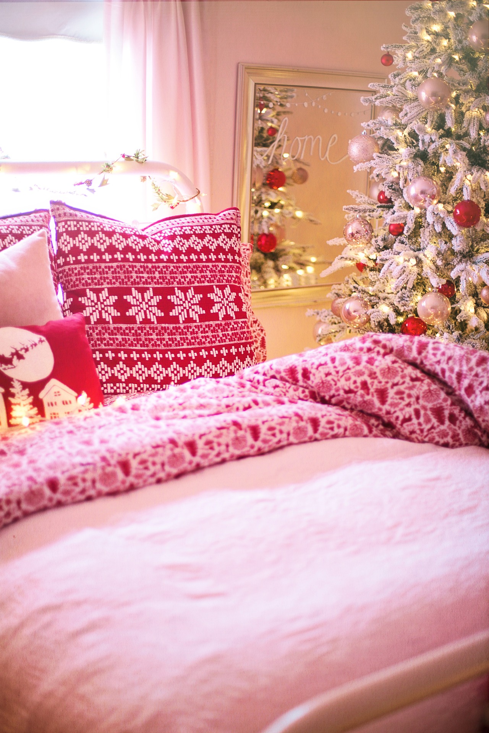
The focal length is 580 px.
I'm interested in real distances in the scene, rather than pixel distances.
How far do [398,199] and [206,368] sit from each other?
3.88 feet

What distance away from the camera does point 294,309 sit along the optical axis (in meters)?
3.13

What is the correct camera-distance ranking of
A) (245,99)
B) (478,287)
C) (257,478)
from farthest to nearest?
(245,99) → (478,287) → (257,478)

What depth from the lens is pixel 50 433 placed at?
1091mm

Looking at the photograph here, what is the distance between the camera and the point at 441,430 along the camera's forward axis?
112 centimetres

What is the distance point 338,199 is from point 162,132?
1.08m

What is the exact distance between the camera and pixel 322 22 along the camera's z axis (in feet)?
9.30

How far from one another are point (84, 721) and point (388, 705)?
0.33 meters

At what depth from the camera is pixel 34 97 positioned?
7.66 feet

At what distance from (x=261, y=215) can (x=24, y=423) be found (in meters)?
1.98

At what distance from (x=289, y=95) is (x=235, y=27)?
1.25ft

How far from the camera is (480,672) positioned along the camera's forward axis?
0.45m

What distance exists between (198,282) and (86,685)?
43.3 inches

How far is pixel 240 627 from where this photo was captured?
2.06 feet

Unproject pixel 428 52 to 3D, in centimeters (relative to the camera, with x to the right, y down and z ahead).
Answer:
(66, -113, 210)

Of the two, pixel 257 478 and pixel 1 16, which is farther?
pixel 1 16

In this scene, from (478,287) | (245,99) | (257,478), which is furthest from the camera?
(245,99)

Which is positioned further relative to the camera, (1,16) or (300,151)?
(300,151)

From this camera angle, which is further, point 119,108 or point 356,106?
point 356,106

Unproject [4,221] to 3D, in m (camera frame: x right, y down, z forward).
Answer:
(-0.62, -0.37, 1.49)

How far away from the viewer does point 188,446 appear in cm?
102

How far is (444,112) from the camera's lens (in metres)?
2.10

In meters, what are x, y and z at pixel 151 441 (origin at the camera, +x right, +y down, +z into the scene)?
(-0.16, 0.13, 1.00)
